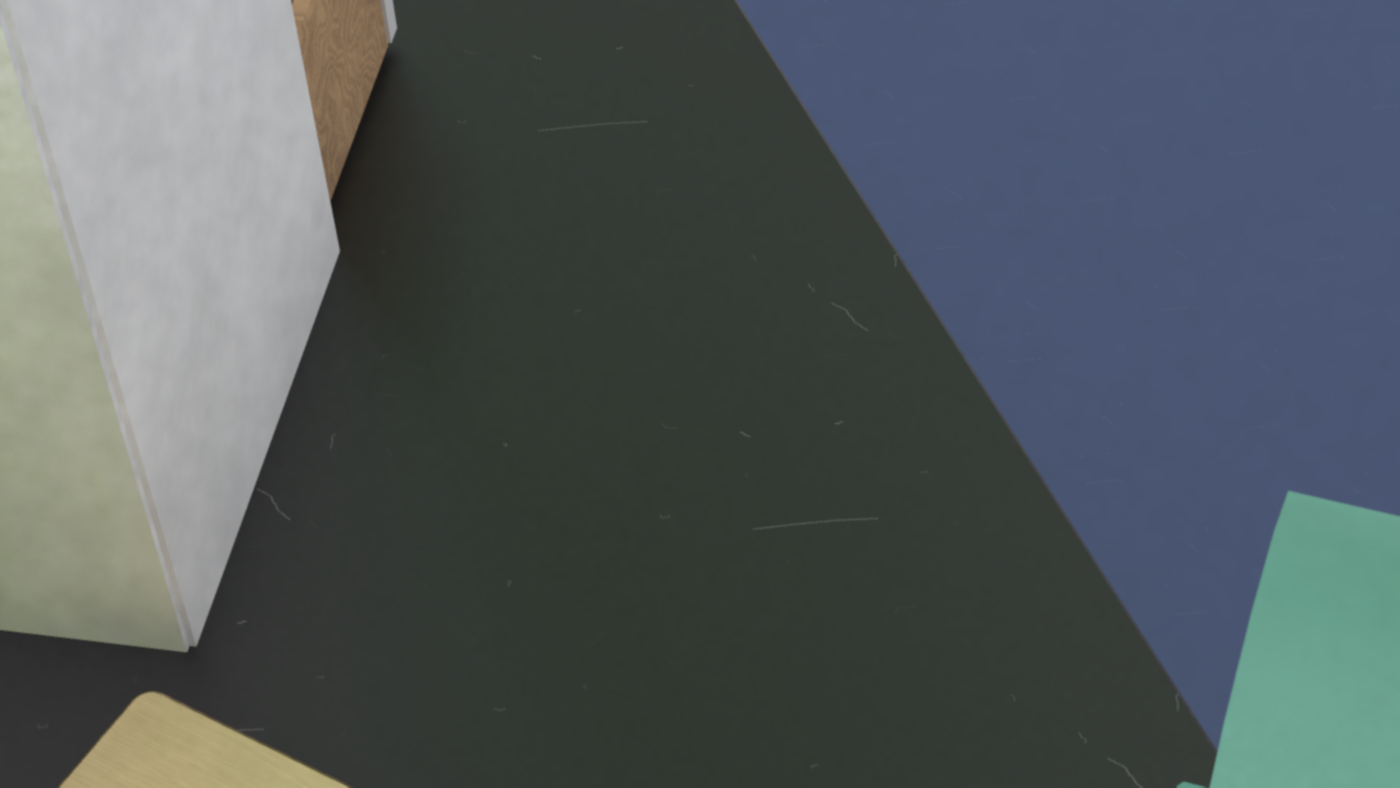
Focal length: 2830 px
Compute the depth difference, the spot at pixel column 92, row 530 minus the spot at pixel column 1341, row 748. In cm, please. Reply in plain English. Depth-wise, the spot at pixel column 92, row 530 exceeds the spot at pixel column 1341, row 748 by 55.5 cm.
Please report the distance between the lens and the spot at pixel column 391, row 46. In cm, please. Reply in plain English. The spot at pixel column 391, row 46 sits 147.4 cm from the camera.
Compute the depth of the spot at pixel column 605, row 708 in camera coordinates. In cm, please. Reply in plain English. The spot at pixel column 605, row 708 lies at roughly 118.7 cm from the camera.
